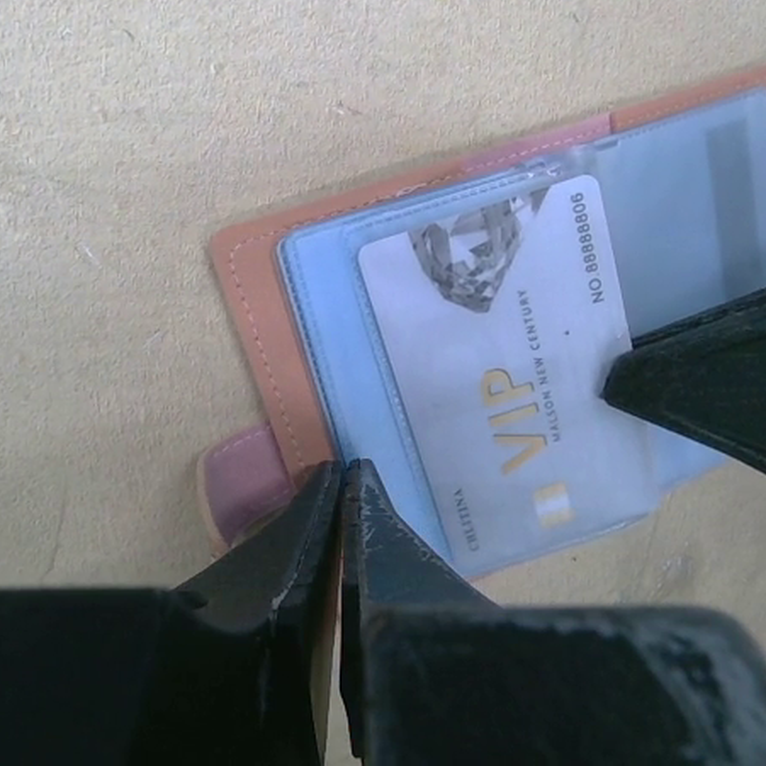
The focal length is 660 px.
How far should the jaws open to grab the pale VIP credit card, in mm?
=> about 55 millimetres
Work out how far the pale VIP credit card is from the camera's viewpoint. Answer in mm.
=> about 147 millimetres
